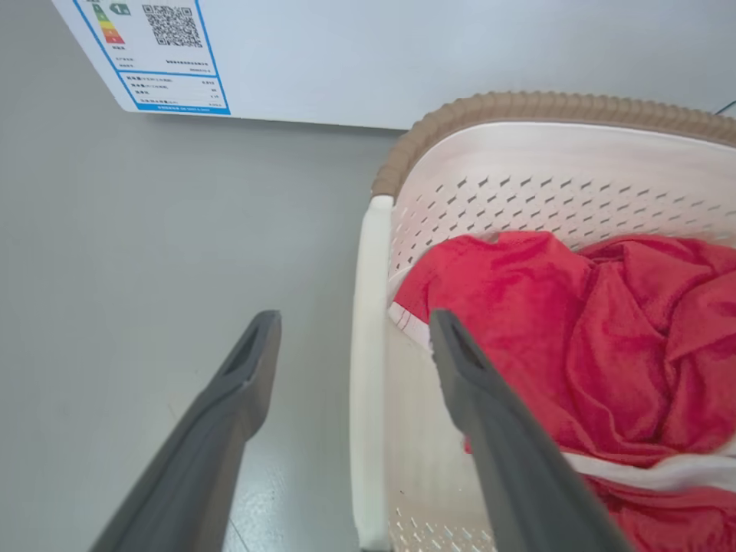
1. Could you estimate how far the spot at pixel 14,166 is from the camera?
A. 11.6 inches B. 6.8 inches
A
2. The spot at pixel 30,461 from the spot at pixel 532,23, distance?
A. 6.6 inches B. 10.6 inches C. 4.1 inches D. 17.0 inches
D
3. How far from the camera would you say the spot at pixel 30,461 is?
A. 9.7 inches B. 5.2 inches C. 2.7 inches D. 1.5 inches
A
